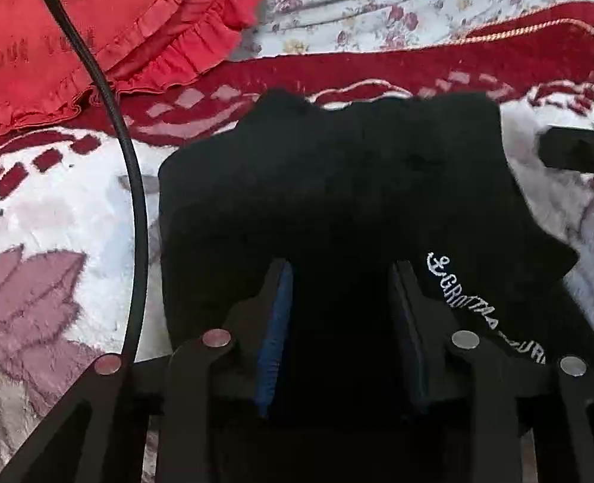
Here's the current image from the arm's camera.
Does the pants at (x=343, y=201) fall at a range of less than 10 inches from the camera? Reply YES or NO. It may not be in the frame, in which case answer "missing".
YES
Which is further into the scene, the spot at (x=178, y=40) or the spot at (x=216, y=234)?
the spot at (x=178, y=40)
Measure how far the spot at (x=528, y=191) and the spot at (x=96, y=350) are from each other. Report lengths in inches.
~11.2 inches
